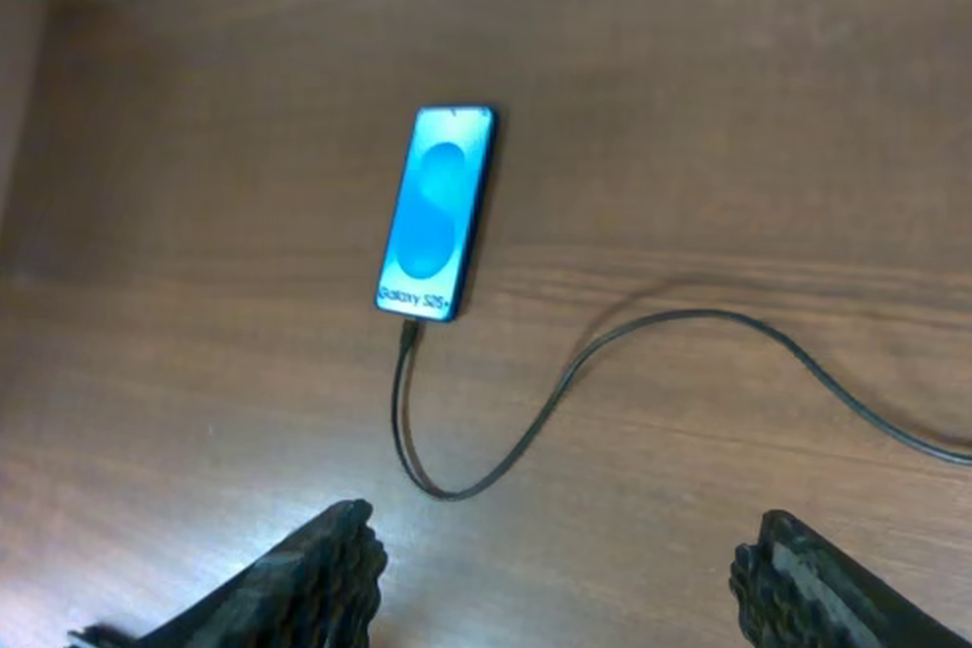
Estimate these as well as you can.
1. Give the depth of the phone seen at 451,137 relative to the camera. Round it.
0.48 m.
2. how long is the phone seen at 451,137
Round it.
0.16 m.
